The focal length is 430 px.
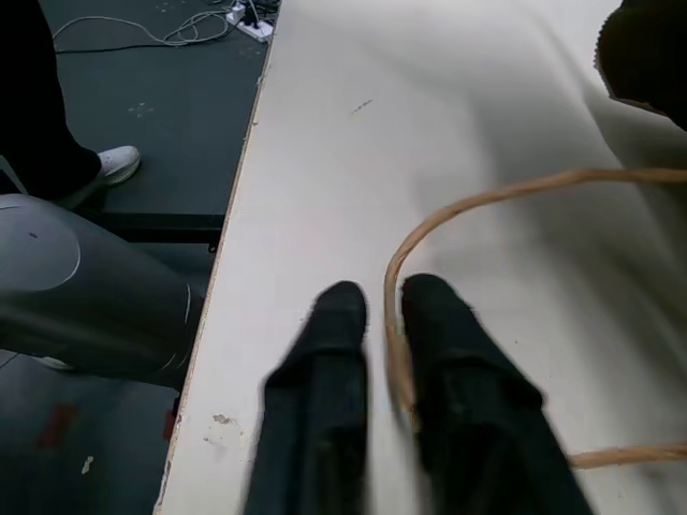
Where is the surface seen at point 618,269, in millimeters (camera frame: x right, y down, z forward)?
(85, 4, 126)

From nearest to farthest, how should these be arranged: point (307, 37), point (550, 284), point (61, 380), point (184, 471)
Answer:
point (184, 471) → point (550, 284) → point (307, 37) → point (61, 380)

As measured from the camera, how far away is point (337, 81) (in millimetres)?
192

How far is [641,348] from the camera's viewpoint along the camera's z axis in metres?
0.11

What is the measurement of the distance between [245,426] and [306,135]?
0.11m

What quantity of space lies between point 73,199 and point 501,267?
1.06 metres

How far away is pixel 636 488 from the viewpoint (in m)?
0.09

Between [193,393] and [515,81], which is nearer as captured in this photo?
[193,393]

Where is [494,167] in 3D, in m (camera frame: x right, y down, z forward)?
(0.058, -0.033, 0.156)

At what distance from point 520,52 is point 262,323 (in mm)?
185

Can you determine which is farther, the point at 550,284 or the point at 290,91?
the point at 290,91

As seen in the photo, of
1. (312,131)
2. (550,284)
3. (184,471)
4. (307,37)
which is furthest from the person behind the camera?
(307,37)

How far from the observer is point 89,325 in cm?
28.0

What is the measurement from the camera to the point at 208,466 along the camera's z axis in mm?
98

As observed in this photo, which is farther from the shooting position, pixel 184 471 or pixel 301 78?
pixel 301 78

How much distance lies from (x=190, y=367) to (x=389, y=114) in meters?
0.13

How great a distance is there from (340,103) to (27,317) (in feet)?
0.72

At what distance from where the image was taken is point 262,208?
146 millimetres

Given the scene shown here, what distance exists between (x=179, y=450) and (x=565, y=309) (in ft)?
0.35

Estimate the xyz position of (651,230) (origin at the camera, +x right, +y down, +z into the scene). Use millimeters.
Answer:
(101, -9, 135)

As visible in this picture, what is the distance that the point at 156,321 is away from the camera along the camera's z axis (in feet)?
1.08

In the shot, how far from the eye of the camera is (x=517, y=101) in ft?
0.60

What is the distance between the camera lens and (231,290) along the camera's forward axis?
0.418 feet
